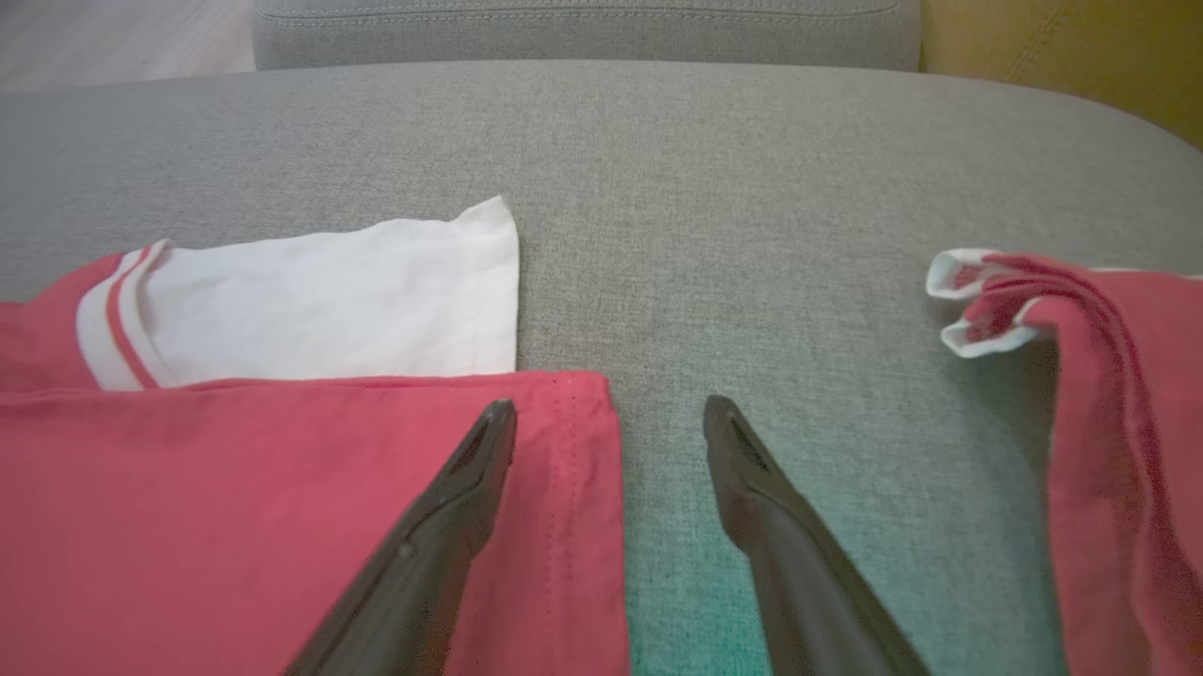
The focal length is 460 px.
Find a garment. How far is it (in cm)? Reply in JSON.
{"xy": [1121, 317], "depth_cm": 8.7}
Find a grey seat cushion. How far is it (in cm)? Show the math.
Pixel: (311, 31)
Edges: (254, 35), (918, 35)
Size in the image = 918 - 254 = 664 px
Physical size: about 51.2 cm
Depth = focal length * physical size / size in the image = 460 * 51.2 / 664 = 35.5 cm
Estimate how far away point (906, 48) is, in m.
0.331
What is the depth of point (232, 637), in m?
0.092
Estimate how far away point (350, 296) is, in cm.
14.6
